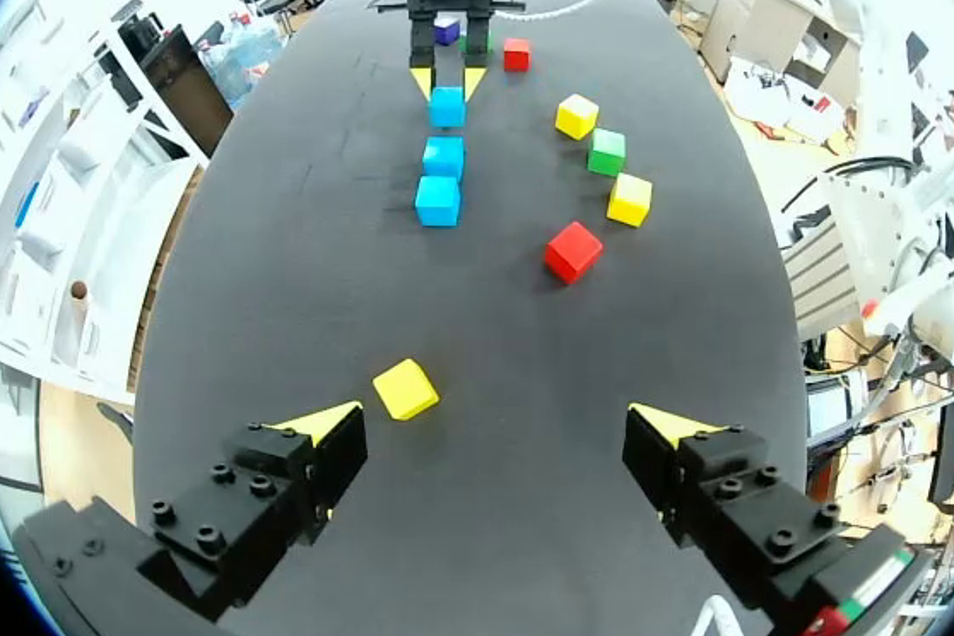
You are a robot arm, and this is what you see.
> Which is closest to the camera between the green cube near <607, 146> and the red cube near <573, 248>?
The red cube is the nearer one.
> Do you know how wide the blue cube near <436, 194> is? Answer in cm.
Approximately 3.5 centimeters.
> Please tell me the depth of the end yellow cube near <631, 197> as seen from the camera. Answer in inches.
Maybe 10.8 inches.
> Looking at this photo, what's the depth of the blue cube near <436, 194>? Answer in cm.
I'd say 28.0 centimeters.
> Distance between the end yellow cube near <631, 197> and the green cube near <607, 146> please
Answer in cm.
Close to 5.9 centimeters.
